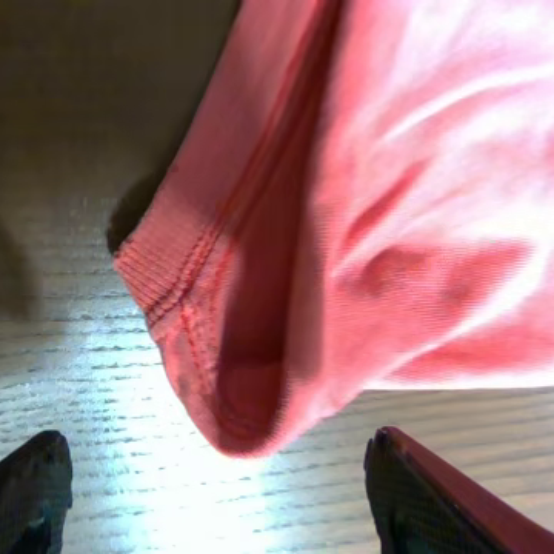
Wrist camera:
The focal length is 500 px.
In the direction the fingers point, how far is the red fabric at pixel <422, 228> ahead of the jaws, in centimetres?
about 5.7 centimetres
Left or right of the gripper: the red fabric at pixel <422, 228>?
right
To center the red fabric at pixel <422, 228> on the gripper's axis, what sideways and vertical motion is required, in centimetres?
5.6 centimetres to the right and 2.5 centimetres up
